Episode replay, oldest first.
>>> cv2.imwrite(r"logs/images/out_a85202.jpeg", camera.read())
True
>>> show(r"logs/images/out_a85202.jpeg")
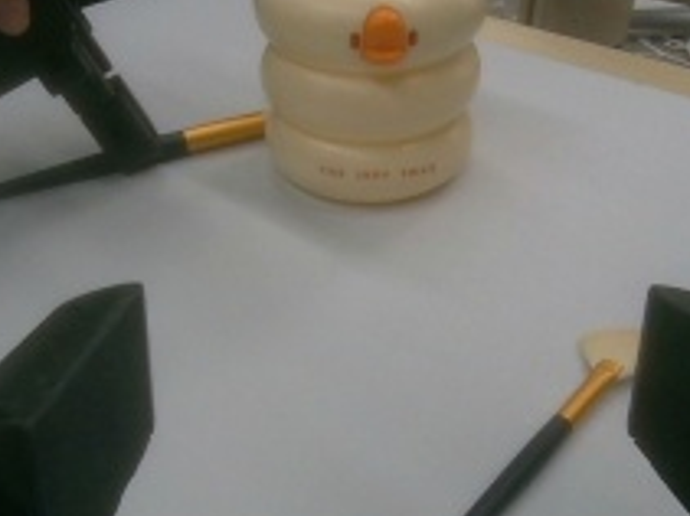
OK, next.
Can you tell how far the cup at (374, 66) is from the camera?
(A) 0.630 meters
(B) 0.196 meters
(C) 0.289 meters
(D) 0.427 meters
C
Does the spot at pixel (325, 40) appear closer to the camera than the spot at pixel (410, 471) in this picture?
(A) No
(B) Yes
A
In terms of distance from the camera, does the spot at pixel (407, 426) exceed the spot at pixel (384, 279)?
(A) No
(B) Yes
A
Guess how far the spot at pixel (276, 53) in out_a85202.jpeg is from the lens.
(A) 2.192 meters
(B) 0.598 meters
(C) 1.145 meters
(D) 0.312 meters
D
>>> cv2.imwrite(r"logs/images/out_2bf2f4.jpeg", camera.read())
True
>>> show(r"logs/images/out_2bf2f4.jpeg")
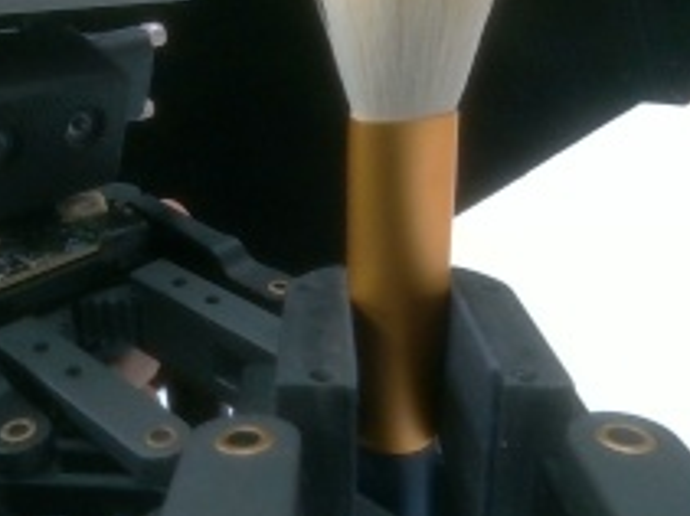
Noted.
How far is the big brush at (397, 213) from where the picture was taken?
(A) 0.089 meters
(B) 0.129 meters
A
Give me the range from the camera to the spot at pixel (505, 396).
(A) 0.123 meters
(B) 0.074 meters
B
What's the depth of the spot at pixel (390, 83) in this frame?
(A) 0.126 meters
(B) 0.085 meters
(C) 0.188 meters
B
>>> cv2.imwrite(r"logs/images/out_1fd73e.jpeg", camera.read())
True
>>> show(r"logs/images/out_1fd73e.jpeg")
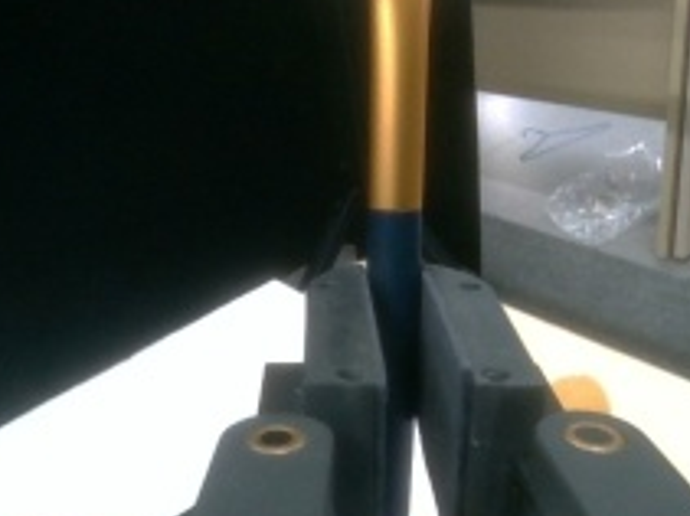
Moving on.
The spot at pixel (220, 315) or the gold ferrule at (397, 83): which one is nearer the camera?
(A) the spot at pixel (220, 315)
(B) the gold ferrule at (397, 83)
B
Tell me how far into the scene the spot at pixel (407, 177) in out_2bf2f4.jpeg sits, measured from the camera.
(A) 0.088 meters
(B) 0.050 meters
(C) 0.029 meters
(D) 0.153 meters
A
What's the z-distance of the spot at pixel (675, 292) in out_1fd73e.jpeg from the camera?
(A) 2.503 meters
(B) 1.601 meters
B
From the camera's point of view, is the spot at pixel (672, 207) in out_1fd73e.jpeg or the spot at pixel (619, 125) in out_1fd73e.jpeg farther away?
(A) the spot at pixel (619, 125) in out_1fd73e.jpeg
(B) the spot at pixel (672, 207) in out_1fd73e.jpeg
A
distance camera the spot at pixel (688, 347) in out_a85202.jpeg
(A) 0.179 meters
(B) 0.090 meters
B
